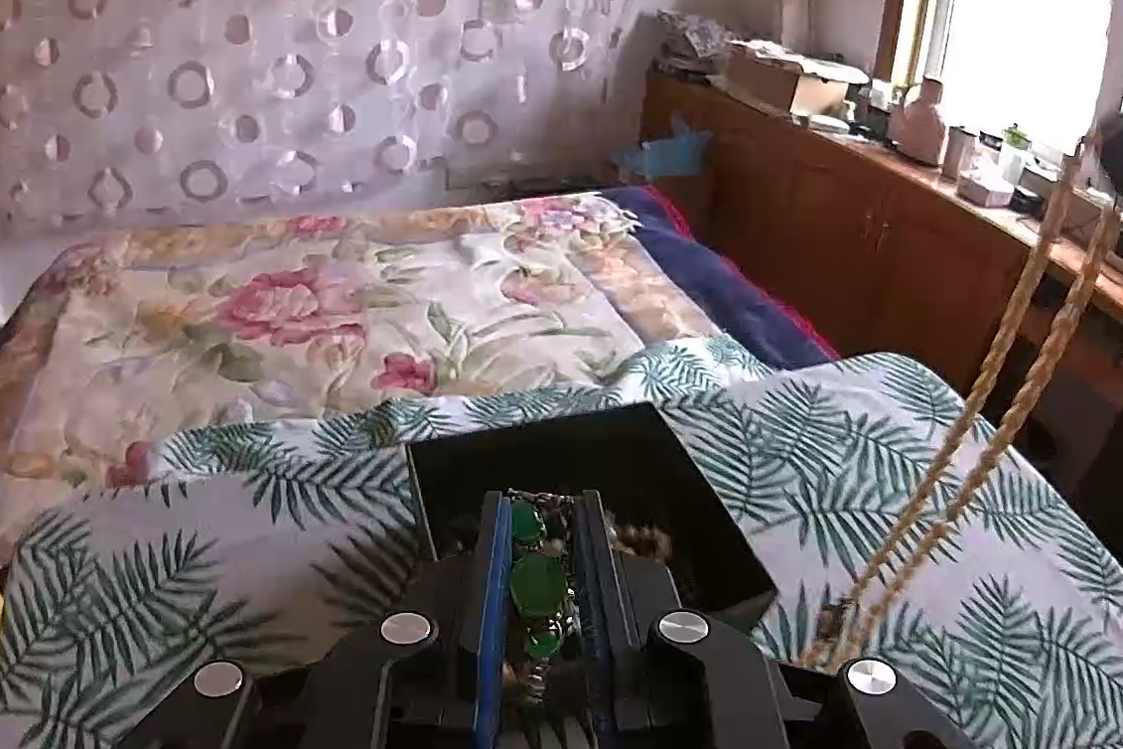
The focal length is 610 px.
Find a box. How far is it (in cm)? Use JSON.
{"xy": [624, 455], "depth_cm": 31.4}
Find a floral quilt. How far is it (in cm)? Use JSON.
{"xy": [149, 334], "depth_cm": 87.2}
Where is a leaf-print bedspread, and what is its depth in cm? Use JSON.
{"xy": [293, 544], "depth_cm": 28.6}
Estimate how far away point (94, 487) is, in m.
0.575
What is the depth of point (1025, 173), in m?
1.207
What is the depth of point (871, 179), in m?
1.340
